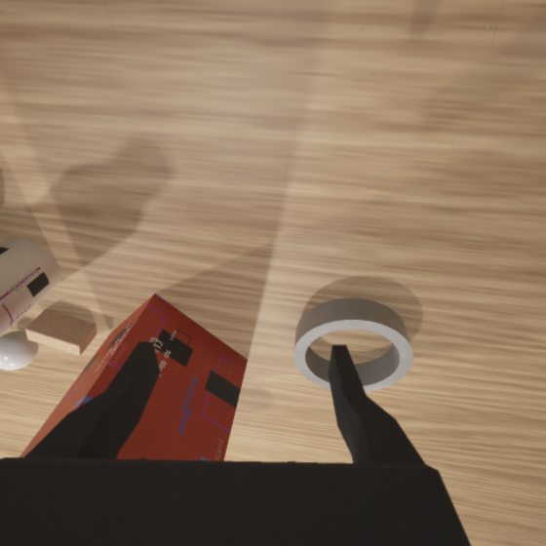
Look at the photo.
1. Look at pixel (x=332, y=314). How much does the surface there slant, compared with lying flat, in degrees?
90°.
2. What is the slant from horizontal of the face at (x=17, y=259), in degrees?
90°.
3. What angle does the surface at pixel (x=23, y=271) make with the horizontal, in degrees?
90°.
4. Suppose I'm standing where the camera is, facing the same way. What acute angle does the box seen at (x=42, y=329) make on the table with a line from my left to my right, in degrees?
20°.
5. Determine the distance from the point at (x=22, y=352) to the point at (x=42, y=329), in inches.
2 inches.
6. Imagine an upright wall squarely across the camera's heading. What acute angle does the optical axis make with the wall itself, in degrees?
38°.
